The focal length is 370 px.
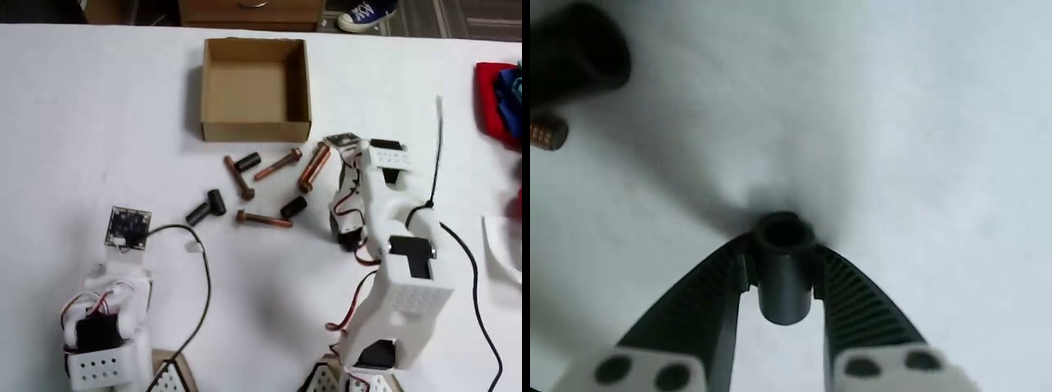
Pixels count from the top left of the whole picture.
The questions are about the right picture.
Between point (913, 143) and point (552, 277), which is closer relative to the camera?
point (913, 143)

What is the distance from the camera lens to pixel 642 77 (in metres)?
0.085

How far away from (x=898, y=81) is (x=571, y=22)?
0.225ft

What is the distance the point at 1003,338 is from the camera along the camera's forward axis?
0.129 metres

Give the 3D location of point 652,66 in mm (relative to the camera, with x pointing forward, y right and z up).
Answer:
(83, -33, 29)

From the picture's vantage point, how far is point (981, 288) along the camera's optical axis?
0.375 ft

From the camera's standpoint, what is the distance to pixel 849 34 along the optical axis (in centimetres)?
7.3

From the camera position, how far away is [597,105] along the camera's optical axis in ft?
0.300

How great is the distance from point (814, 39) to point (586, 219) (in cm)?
9.3

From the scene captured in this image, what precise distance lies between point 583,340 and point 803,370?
0.340 feet

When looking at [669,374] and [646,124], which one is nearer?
[669,374]

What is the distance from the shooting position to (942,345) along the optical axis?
0.136 metres

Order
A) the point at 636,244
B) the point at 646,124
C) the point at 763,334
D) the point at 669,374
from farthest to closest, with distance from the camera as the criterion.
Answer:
the point at 763,334, the point at 636,244, the point at 646,124, the point at 669,374

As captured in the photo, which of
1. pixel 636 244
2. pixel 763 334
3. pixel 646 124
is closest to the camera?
pixel 646 124

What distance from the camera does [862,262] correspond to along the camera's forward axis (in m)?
0.114

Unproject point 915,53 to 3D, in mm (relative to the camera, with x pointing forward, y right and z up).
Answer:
(73, 23, 28)

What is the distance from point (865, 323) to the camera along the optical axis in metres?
0.088

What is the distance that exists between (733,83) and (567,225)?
0.081 metres

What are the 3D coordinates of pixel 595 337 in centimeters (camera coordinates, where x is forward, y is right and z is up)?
(16.9, -9.3, -6.5)

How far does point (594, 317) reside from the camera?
0.519 feet

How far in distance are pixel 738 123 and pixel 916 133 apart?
42mm

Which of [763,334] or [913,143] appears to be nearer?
[913,143]
